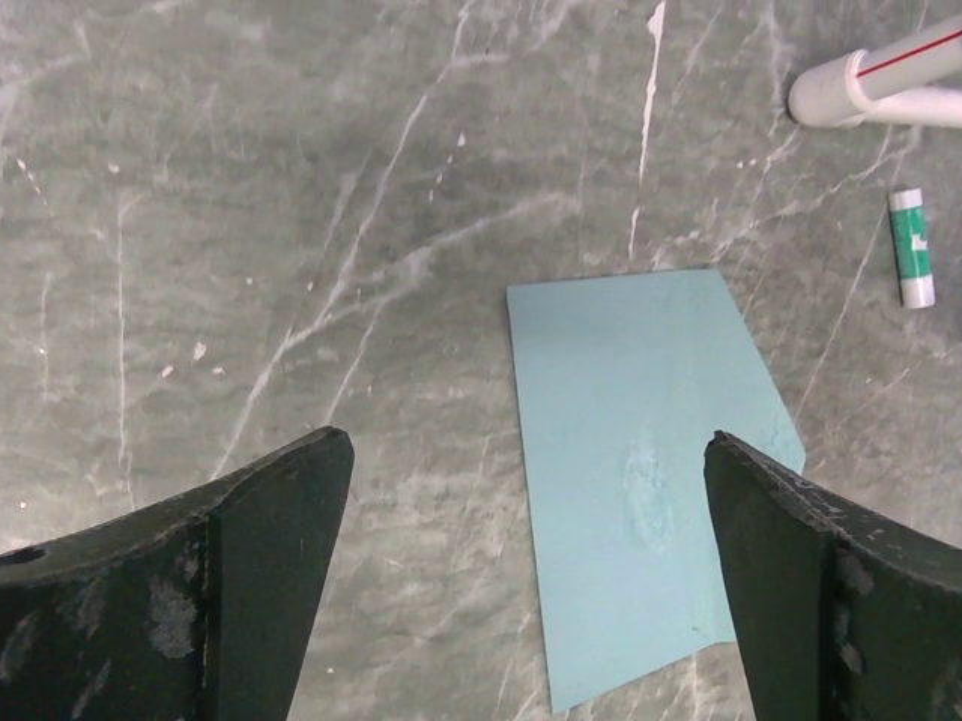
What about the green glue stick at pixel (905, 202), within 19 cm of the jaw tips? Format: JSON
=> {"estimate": false}
